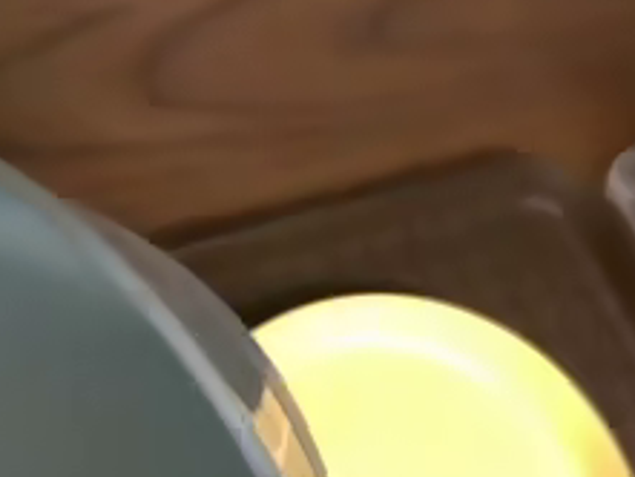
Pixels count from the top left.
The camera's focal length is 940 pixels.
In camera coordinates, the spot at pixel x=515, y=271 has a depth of 40.3 cm.
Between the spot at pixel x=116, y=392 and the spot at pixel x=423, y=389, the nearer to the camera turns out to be the spot at pixel x=116, y=392.
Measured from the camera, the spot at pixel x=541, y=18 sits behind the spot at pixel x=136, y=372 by 35.2 cm.
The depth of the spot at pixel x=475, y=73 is 45.1 cm.
